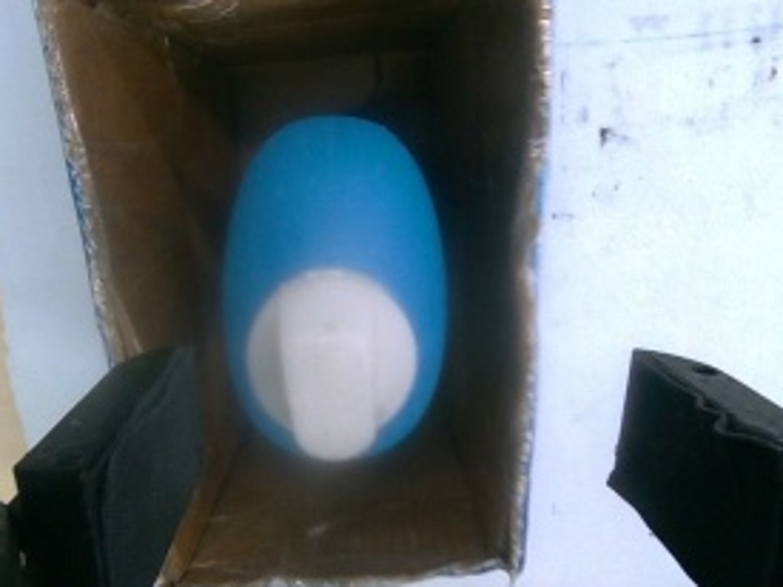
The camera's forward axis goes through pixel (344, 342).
Assuming the axes x right, y down, z forward, what is the location of the blue bottle in cm relative to the camera?
-0.2, -1.6, 12.7
